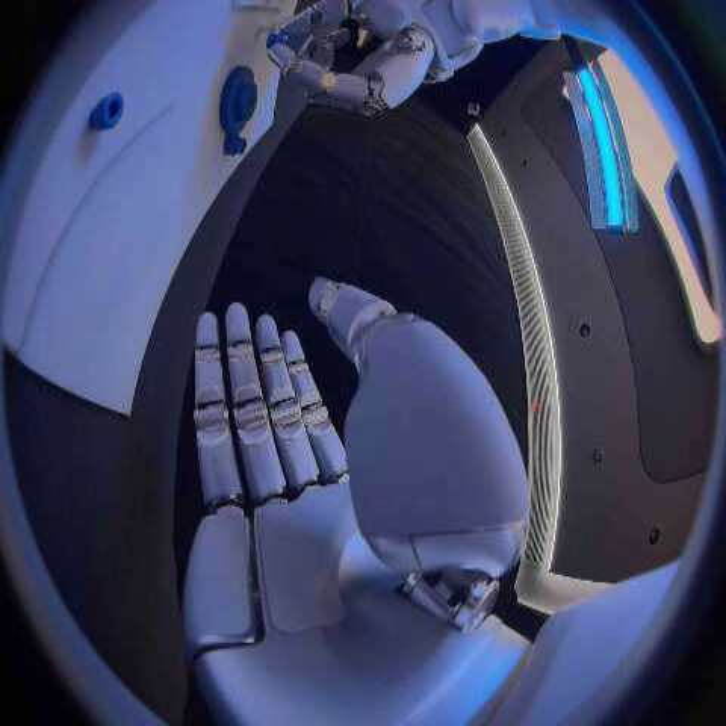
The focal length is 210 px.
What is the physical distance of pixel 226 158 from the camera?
0.493ft
